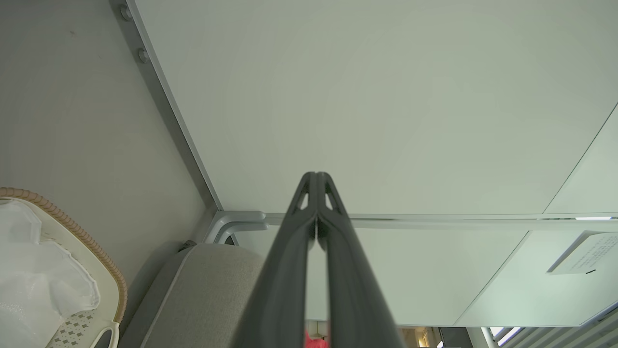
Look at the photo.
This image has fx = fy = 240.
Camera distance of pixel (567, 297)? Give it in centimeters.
I'd estimate 102.0 centimeters.
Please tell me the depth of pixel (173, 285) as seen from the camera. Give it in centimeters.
Around 55.4 centimeters.
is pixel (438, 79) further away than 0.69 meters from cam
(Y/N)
N
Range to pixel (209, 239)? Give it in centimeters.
I'd estimate 82.3 centimeters.
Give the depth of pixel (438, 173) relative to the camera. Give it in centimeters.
About 68.5 centimeters from the camera.
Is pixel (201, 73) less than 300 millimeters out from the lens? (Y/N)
N
